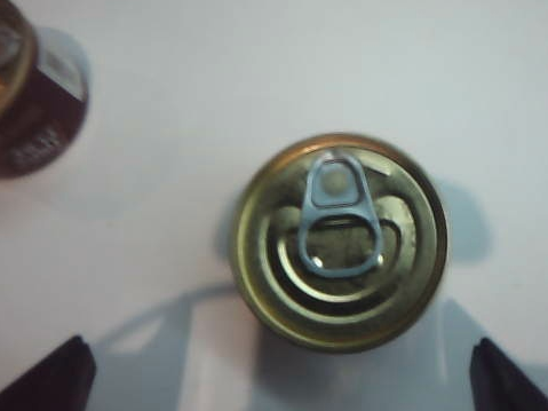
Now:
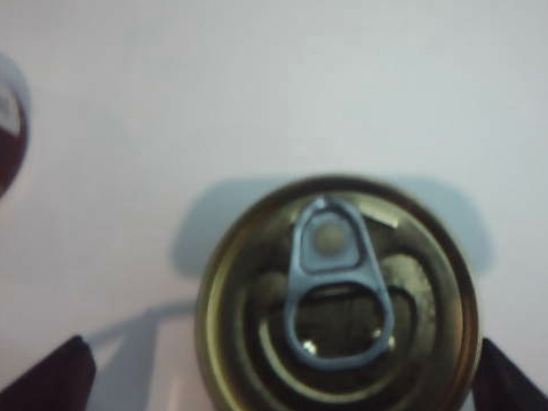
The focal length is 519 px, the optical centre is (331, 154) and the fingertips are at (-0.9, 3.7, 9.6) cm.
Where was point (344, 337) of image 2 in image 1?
[344, 255]
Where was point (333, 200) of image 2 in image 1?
[339, 154]
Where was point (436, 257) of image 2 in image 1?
[418, 197]
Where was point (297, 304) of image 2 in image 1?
[308, 229]
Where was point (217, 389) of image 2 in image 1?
[245, 289]
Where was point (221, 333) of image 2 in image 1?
[248, 249]
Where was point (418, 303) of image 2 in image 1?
[402, 232]
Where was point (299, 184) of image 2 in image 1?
[312, 140]
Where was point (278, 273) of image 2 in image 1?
[294, 207]
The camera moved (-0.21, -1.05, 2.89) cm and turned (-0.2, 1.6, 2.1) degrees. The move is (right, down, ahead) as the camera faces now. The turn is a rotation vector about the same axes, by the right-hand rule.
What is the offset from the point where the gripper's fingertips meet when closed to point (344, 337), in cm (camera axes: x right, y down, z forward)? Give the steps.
Same point in image 1: (344, 255)
Lens distortion: small
Without the rotation = (344, 255) rotated by (0.2, -1.6, -2.1) degrees = (333, 253)
Shift in y = 253 − 337 = -84 px
Pixels from centre = 253 − 154 = 99 px
Depth = (focal length × move down − pixels from centre × move ahead) / shift = (519 × (-1.05) − 99 × 2.89) / (-84) = (-544.95 − 286.11) / (-84) = -831.06 / (-84) = 9.9 cm
Right of the camera = (x − centre x) × depth / focal length = (344 − 331) × 9.9 / 519 = 0.2 cm
Down from the camera = (y − centre y) × depth / focal length = (337 − 154) × 9.9 / 519 = 3.5 cm
From the fingertips = (right, down, depth) − fingertips = (0.2, 3.5, 9.9) − (-0.9, 3.7, 9.6) = (1.1, -0.2, 0.3) cm
Between the fingers? yes
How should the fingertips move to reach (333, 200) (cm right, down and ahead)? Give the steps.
Same point in image 1: (339, 154)
Lens distortion: small
Without the rotation = (339, 154) rotated by (0.2, -1.6, -2.1) degrees = (324, 152)
Shift in y = 152 − 200 = -48 px
Pixels from centre = 152 − 154 = -2 px
Depth = (focal length × move down − pixels from centre × move ahead) / shift = (519 × (-1.05) − (-2) × 2.89) / (-48) = (-544.95 − (-5.78)) / (-48) = -539.17 / (-48) = 11.2 cm
Right of the camera = (x − centre x) × depth / focal length = (333 − 331) × 11.2 / 519 = 0.0 cm
Down from the camera = (y − centre y) × depth / focal length = (200 − 154) × 11.2 / 519 = 1.0 cm
From the fingertips = (right, down, depth) − fingertips = (0.0, 1.0, 11.2) − (-0.9, 3.7, 9.6) = (0.9, -2.7, 1.6) cm
Between the fingers? no
